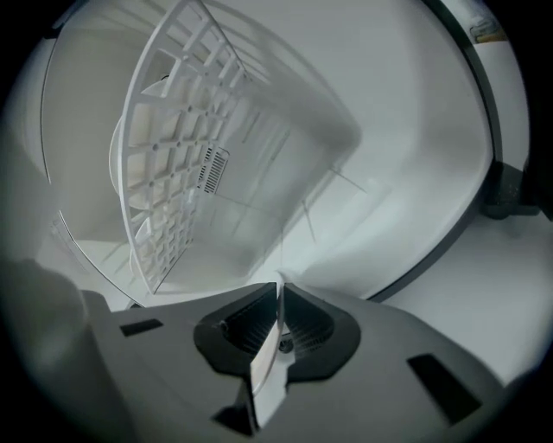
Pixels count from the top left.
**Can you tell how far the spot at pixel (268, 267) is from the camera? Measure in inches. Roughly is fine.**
8 inches

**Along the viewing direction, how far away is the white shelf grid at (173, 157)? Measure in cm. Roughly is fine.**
10 centimetres

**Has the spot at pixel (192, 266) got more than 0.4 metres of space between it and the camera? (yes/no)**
no

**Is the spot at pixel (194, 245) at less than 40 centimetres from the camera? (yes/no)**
yes

